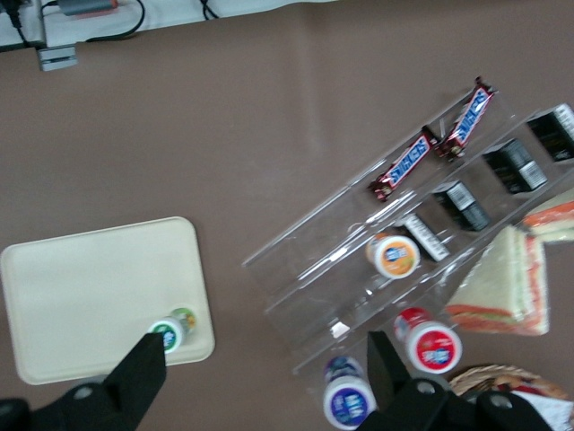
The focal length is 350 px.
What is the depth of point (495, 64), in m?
0.593
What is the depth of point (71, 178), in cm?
64.5
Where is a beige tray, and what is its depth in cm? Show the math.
Position in the image: (84, 294)
Opposite edges: (9, 319), (203, 286)
Span in the image = sqrt((203 - 9)**2 + (319 - 286)**2) = 197 px
Actual span ~ 38.3 cm
Depth = focal length * actual span / span in the image = 350 * 38.3 / 197 = 68.0 cm
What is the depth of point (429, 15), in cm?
60.0
